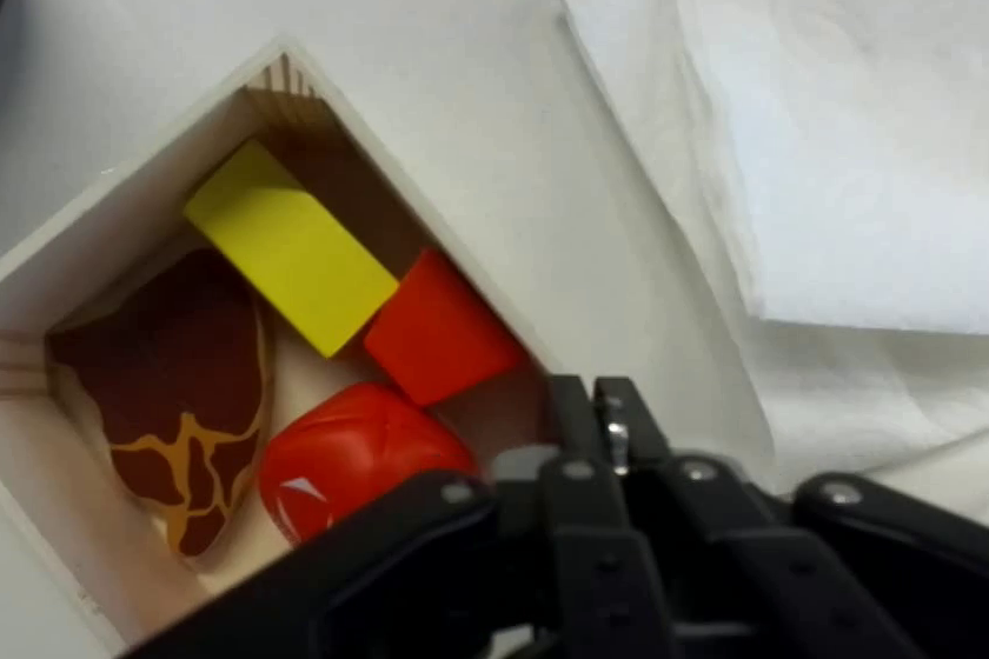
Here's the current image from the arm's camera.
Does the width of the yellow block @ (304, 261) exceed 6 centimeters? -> no
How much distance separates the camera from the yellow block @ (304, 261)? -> 24.0 centimeters
